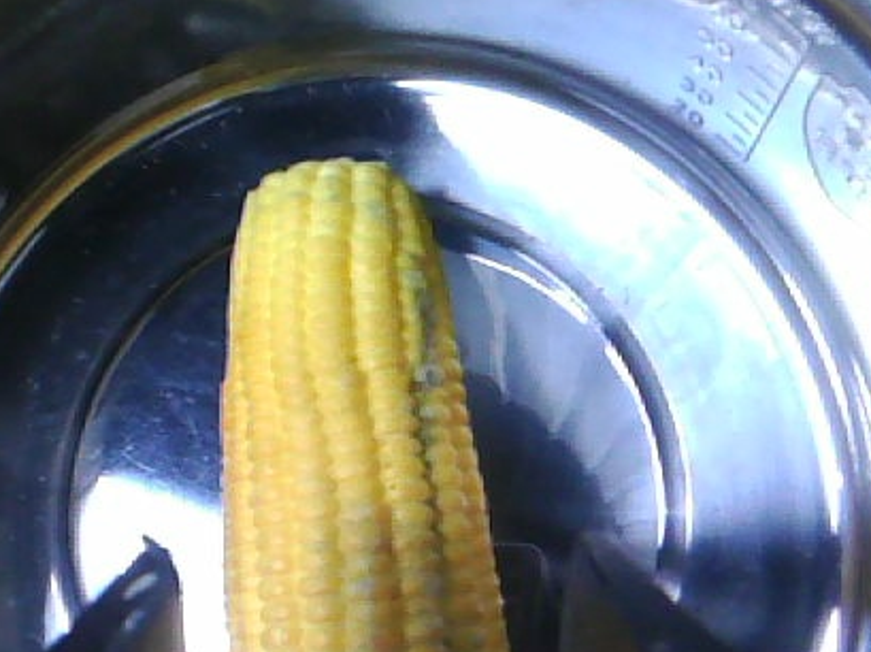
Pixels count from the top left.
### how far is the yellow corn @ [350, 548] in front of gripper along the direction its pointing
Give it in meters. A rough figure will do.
I'd say 0.04 meters.

